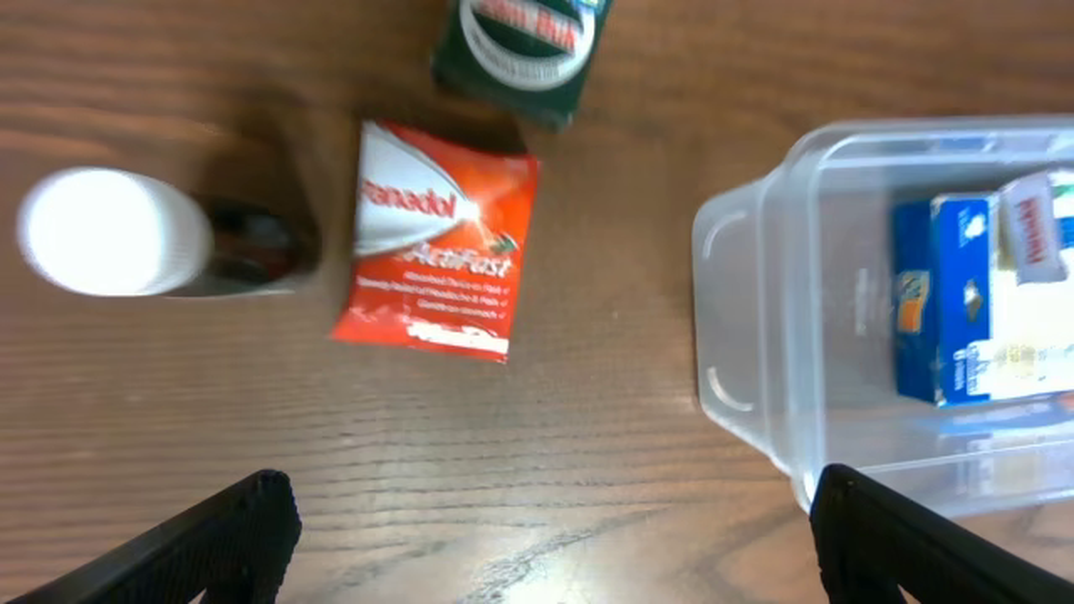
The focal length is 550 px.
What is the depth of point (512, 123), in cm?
24.8
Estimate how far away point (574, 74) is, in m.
0.226
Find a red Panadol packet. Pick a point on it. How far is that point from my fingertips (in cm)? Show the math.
Where the fingertips would meet: pixel (535, 496), depth ≈ 9.5 cm
Red Panadol packet: pixel (445, 193), depth ≈ 20.9 cm
Ahead = object depth − fingertip depth = 20.9 − 9.5 = 11.4 cm
Right of the fingertips ≈ -3.6 cm
Down from the fingertips ≈ -7.6 cm
Total distance = √(ahead² + right² + down²) = √(11.4² + (-3.6)² + (-7.6)²) = 14.2 cm
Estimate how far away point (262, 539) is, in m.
0.086
